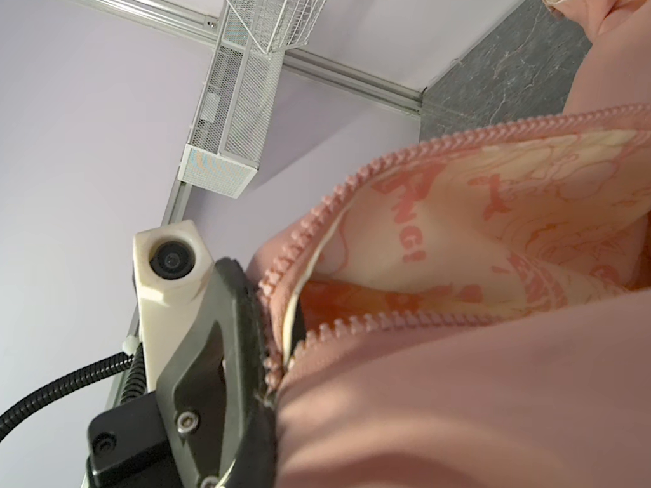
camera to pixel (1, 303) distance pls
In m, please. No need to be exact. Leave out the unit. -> 0.55
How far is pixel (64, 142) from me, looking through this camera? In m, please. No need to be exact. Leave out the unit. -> 0.60
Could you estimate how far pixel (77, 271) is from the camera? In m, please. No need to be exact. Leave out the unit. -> 0.58
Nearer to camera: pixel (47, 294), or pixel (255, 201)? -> pixel (47, 294)
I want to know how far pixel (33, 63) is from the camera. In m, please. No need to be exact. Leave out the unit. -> 0.60
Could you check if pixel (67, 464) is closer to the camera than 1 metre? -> yes
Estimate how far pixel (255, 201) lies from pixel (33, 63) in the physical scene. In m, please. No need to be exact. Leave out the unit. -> 0.41
